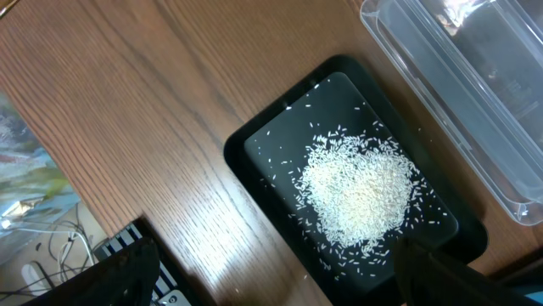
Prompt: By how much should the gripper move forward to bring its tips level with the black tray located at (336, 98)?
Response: 26.7 centimetres

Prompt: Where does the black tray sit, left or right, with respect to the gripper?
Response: Right

